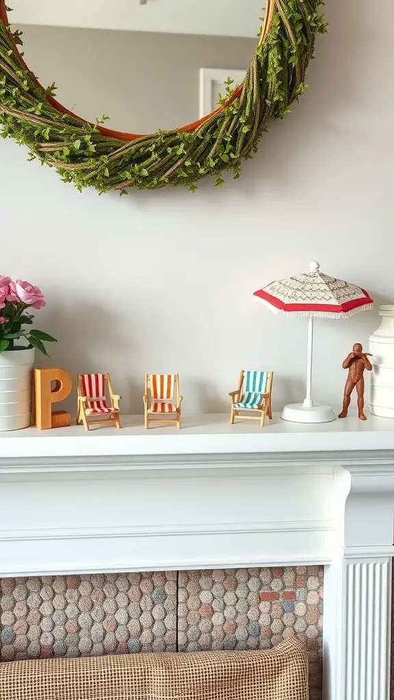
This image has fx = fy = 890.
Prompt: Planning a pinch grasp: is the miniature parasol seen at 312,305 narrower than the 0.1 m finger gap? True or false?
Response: False

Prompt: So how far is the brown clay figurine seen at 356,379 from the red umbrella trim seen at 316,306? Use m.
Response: 0.17

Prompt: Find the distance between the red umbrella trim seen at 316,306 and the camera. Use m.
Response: 1.60

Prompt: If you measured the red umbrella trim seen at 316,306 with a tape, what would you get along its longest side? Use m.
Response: 0.22

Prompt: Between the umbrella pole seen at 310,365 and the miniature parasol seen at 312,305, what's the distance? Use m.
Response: 0.13

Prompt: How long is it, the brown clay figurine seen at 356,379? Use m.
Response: 0.14

